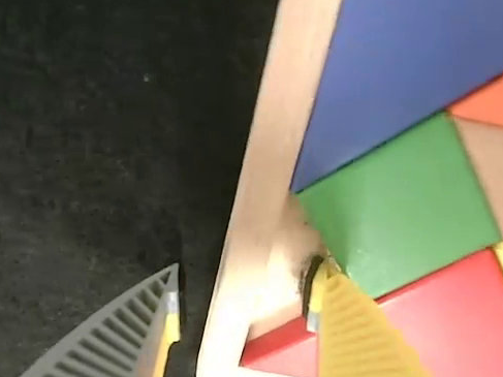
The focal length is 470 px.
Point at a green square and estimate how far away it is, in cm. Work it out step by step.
Position in the image: (397, 202)
Opposite edges: (329, 247), (475, 173)
Size in pixels = √((475 - 329)² + (247 - 173)²) = 164 px
Physical size ≈ 3.6 cm
Depth = focal length · physical size / size in pixels = 470 · 3.6 / 164 = 10.3 cm
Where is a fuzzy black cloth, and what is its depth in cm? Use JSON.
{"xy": [46, 120], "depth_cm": 10.6}
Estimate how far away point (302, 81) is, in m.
0.10
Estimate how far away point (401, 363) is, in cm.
8.9
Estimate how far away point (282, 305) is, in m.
0.13
